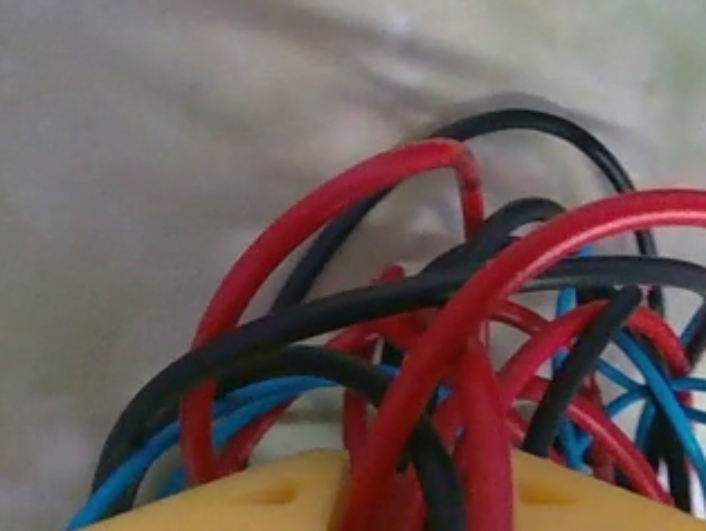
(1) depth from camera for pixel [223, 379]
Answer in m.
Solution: 0.096
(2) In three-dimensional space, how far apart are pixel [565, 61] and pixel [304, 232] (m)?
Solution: 0.065
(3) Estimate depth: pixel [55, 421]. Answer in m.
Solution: 0.106
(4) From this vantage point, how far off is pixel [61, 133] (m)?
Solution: 0.101
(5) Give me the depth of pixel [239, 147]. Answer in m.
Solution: 0.113
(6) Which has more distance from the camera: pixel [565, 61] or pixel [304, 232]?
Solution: pixel [565, 61]
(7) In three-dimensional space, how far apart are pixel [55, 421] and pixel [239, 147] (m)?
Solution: 0.039
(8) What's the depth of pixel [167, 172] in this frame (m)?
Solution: 0.109
